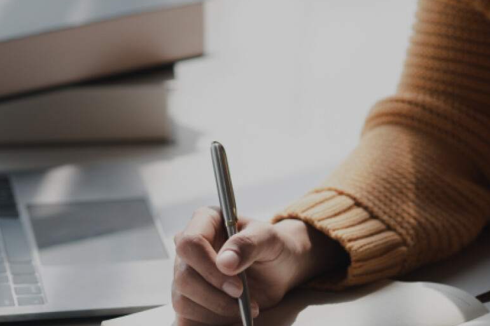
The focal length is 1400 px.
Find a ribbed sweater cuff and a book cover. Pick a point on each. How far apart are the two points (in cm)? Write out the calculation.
Ribbed sweater cuff: pixel (352, 236), depth ~ 84.7 cm
Book cover: pixel (39, 32), depth ~ 108.6 cm
Offset across the image ~ 26.8 cm
Depth offset = 108.6 - 84.7 = 23.9 cm
Distance = sqrt(offset across the image**2 + depth offset**2) = sqrt(26.8**2 + 23.9**2) = 35.9 cm
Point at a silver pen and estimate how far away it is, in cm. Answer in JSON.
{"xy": [231, 227], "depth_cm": 79.4}
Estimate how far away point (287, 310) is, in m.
0.808
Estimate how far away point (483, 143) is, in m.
0.965
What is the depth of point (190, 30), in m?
1.191
